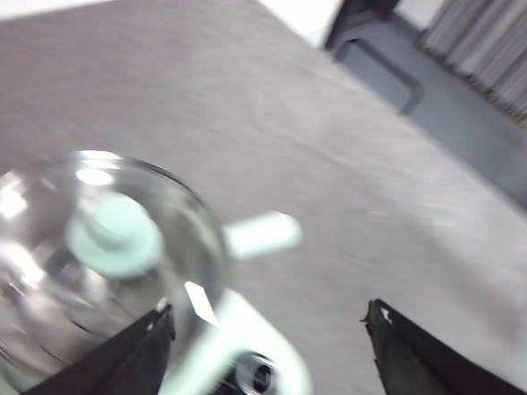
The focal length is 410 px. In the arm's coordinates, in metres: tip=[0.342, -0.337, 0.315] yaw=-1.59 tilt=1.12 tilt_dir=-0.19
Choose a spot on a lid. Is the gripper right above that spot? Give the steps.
Lid: pixel (94, 262)
Going straight down, the gripper lands: below the image
Offset right in the image ≈ -0.072 m
Offset up in the image ≈ 0.081 m
Image right, in the arm's axes = (cos(yaw), sin(yaw)) = (cos(-1.59), sin(-1.59)) = (-0.019, -1.000)
Image up, in the arm's axes = (-sin(yaw), cos(yaw)) = (1.000, -0.019)
Move = offset right × image right + offset up × image up = -0.072 × (-0.019, -1.000) + 0.081 × (1.000, -0.019) = (0.082, 0.070) m
New position = tip + move = (0.342, -0.337) + (0.082, 0.070) = (0.424, -0.267) m
Length of the move = √(0.082² + 0.070²) = 0.108 m
Lined up (within 0.02 m)? 0.108 ≥ 0.02, so no
